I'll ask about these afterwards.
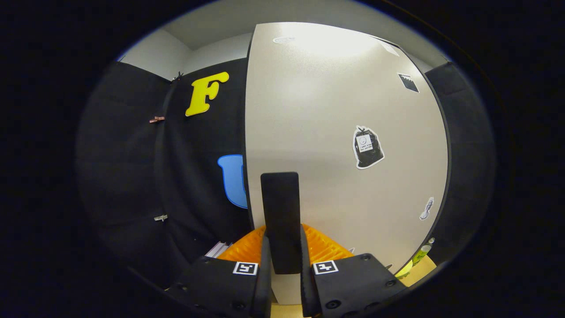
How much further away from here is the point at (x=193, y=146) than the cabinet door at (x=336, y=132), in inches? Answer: 19.8 inches
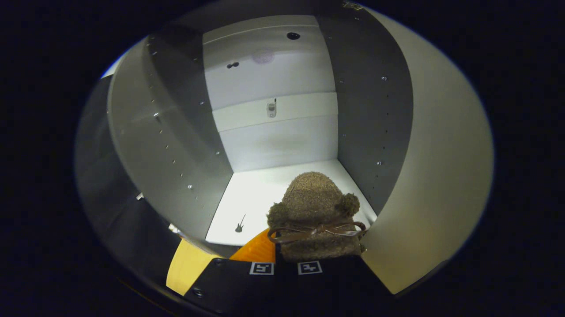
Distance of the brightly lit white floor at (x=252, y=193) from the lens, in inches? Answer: 13.9 inches
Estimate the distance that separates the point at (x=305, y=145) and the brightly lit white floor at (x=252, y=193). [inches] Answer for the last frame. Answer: 8.7 inches
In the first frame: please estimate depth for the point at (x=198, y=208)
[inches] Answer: 23.8 inches
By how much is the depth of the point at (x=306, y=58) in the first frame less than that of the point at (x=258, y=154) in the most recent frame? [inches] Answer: 11.3 inches
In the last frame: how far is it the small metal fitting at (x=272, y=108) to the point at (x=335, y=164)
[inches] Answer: 10.2 inches
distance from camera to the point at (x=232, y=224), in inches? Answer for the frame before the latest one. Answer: 24.4 inches
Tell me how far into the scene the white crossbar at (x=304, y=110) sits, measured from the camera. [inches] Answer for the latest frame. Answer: 14.4 inches
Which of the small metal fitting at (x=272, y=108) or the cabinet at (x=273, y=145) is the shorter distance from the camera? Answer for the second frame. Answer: the small metal fitting
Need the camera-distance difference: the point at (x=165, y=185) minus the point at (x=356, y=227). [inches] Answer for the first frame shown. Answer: 17.4 inches
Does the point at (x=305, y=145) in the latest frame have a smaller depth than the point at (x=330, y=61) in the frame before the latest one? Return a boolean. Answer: false
